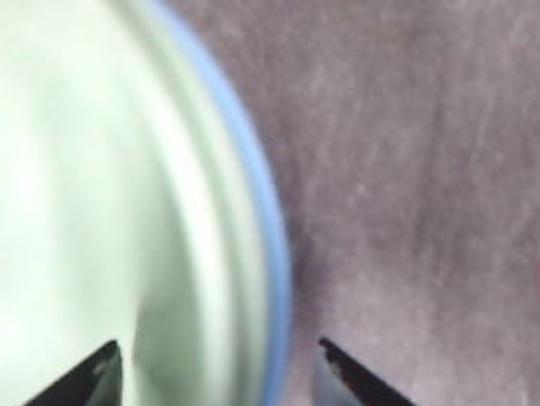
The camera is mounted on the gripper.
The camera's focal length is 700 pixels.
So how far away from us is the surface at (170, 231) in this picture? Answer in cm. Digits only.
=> 15.7
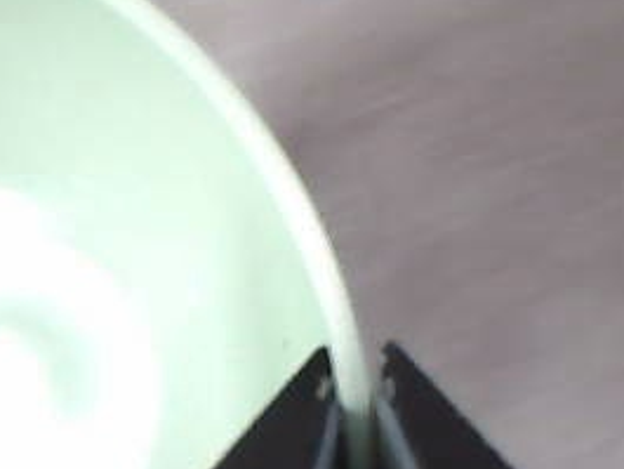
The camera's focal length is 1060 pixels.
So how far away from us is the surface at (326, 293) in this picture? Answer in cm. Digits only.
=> 12.4
